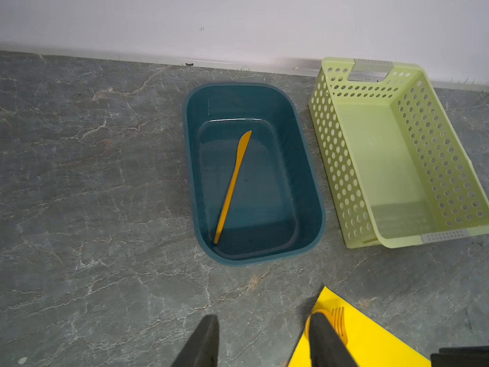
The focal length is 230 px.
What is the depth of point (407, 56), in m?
0.516
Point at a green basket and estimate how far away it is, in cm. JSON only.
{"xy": [405, 187], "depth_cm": 41.9}
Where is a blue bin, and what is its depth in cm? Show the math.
Location: (274, 224)
Opposite edges: (236, 83), (266, 260)
Apparent span = sqrt((266 - 236)^2 + (260 - 83)^2) = 180 px
Real span ≈ 24.5 cm
Depth = focal length * real span / apparent span = 230 * 24.5 / 180 = 31.3 cm
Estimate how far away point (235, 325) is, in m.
0.289
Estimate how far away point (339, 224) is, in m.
0.368
